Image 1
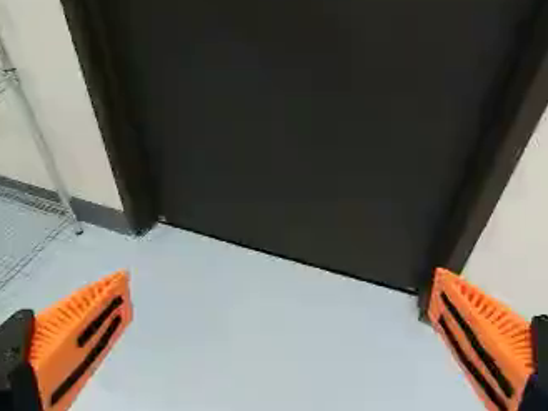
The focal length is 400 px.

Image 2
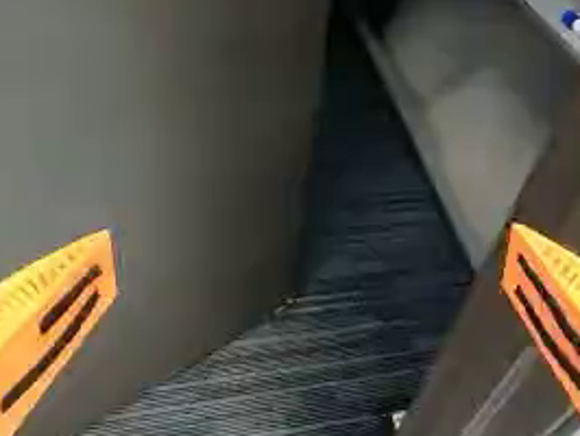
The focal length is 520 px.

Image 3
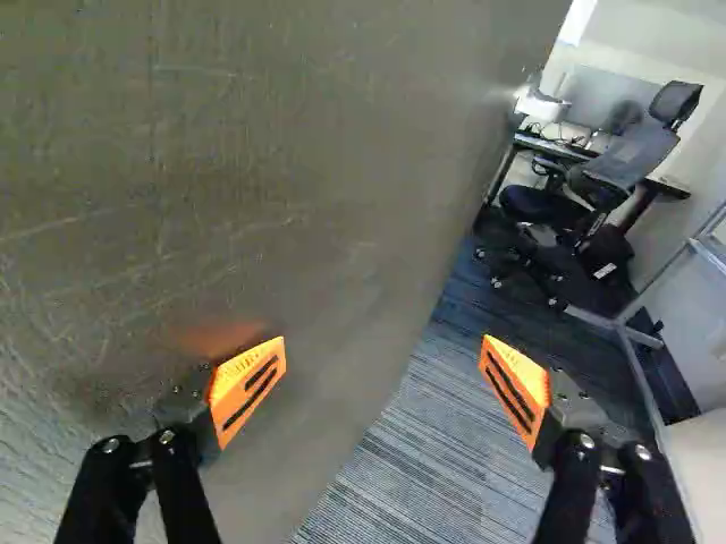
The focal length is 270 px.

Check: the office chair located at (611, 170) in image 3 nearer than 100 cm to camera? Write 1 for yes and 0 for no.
0

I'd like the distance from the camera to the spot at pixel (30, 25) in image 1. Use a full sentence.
The spot at pixel (30, 25) in image 1 appears at a camera distance of 93.0 cm.

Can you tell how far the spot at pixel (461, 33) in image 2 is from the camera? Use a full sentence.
The spot at pixel (461, 33) in image 2 is at a depth of 127.0 cm.

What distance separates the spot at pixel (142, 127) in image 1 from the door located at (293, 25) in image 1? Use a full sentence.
A straight line from the spot at pixel (142, 127) in image 1 to the door located at (293, 25) in image 1 would be 54.4 cm long.

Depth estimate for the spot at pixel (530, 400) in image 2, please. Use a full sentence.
The distance between the camera and the spot at pixel (530, 400) in image 2 comes out to 41.1 cm.

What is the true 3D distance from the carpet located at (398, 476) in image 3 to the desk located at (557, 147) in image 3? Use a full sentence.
Taking depth into account, the carpet located at (398, 476) in image 3 and the desk located at (557, 147) in image 3 are 239.2 cm apart.

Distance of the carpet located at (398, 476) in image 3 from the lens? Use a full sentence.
The carpet located at (398, 476) in image 3 sits 87.3 cm from the camera.

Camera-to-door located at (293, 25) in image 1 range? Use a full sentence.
Along the camera's viewing axis, the door located at (293, 25) in image 1 is 79.5 cm out.

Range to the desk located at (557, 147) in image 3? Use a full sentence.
The distance from the camera to the desk located at (557, 147) in image 3 is 201.4 cm.

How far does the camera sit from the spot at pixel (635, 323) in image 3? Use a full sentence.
The spot at pixel (635, 323) in image 3 lies at roughly 168.6 cm from the camera.

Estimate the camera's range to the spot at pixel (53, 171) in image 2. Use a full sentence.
Measured from the camera, the spot at pixel (53, 171) in image 2 is 55.3 cm away.

